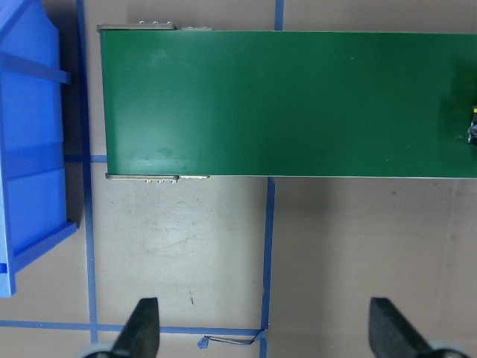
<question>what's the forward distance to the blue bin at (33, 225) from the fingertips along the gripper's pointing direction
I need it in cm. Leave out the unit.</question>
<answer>21.7</answer>
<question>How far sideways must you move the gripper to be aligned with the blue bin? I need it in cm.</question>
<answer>left by 24.1</answer>
